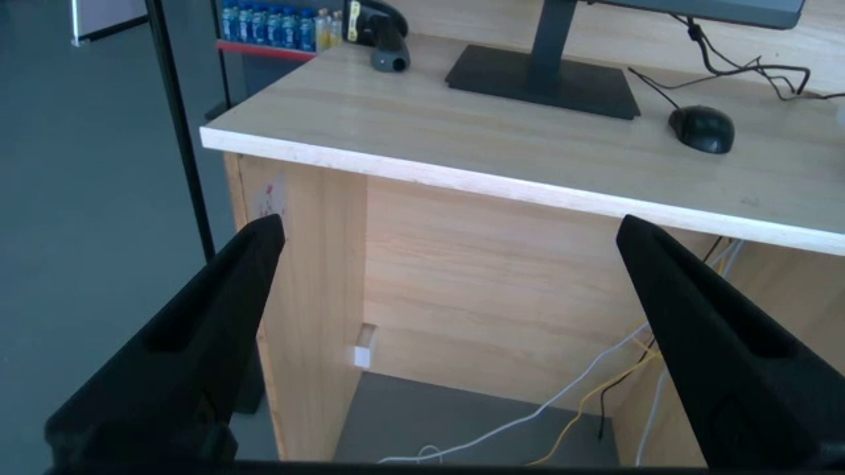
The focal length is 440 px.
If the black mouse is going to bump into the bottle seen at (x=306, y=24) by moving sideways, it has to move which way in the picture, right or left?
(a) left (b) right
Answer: a
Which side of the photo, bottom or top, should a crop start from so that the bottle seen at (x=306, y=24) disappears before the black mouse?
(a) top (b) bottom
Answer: a
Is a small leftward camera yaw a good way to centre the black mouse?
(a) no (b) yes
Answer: a
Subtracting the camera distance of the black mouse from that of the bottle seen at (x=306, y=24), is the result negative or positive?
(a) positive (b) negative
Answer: a
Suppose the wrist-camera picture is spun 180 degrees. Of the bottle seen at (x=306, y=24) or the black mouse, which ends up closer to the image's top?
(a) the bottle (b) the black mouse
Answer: b
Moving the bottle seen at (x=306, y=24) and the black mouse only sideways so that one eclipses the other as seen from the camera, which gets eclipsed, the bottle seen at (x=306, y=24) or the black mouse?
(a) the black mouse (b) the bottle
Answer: b
